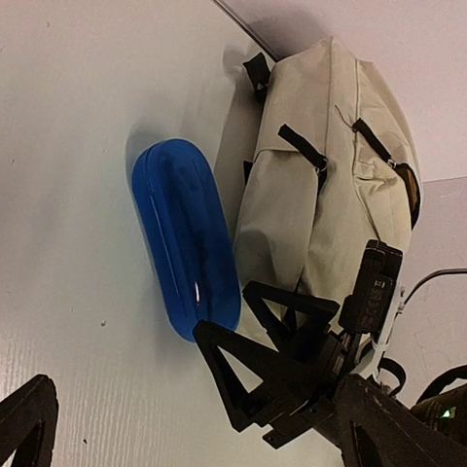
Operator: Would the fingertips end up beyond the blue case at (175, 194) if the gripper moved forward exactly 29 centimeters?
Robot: yes
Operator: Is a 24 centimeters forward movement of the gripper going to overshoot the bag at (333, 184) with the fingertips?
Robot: yes
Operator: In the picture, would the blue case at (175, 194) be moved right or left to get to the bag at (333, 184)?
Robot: right
